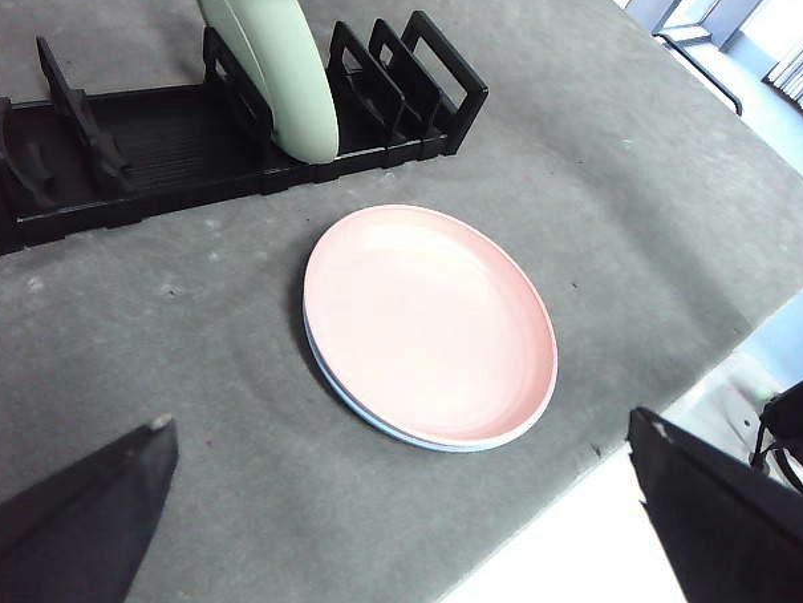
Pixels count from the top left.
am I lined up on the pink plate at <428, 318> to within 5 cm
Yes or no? No
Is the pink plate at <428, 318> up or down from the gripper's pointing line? down
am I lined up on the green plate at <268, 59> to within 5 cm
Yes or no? No
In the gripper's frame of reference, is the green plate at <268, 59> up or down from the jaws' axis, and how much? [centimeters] 7.1 up
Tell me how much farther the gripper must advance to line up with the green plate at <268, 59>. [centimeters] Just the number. 29.8
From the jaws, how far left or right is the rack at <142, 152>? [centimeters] 20.2 to the left
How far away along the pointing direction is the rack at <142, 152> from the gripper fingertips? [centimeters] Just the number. 36.8
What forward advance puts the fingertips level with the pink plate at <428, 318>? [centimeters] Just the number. 32.5
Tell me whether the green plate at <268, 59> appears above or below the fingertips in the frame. Above
